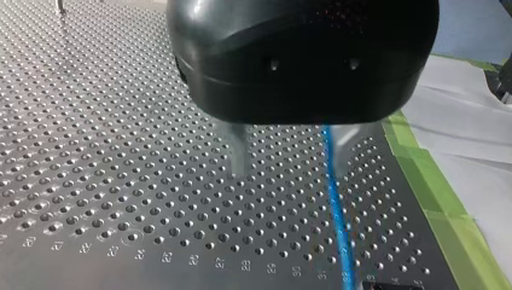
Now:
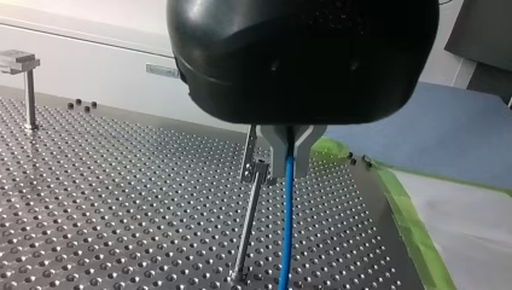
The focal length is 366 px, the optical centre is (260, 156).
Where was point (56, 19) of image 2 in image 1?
out of view
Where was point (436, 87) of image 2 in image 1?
out of view
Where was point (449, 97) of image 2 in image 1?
out of view
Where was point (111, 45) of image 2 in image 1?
out of view
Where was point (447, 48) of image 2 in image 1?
out of view
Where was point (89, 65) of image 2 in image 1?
out of view
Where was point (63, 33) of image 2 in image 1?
out of view
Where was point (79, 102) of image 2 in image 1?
out of view
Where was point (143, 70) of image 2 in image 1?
out of view
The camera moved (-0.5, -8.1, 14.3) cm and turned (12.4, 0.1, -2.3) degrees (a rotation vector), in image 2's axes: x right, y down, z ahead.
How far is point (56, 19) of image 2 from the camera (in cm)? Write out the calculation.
Same point in image 1: out of view, so can't triangulate
Estimated depth ≈ 115.5 cm
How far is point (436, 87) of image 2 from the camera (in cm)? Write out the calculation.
Same point in image 1: out of view, so can't triangulate
Estimated depth ≈ 111.6 cm
